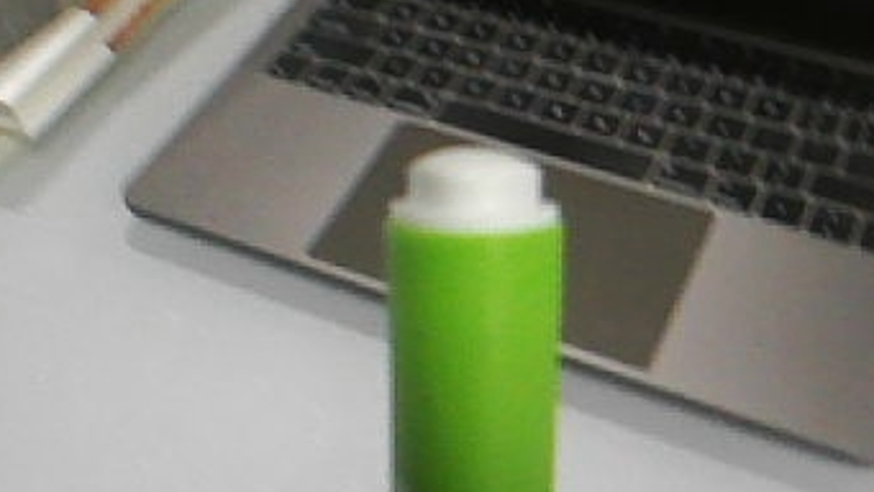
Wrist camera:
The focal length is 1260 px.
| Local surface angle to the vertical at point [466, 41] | 89° |
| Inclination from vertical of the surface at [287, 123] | 89° |
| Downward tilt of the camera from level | 46° |
